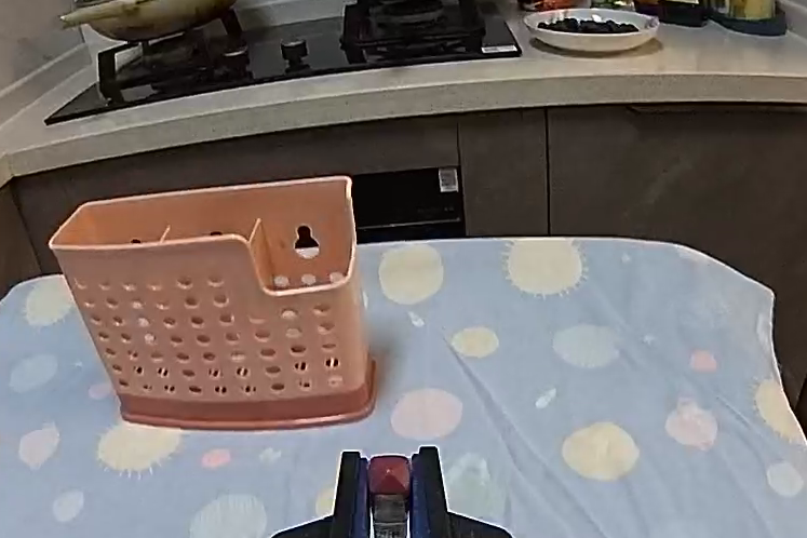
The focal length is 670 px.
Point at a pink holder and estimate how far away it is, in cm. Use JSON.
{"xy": [223, 301], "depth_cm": 38.3}
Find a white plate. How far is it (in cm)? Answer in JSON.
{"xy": [594, 43], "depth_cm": 84.0}
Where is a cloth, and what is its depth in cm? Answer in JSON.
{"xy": [601, 404], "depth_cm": 41.9}
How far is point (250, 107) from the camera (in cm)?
84.5
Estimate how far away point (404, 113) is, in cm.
84.0
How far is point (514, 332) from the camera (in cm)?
48.8
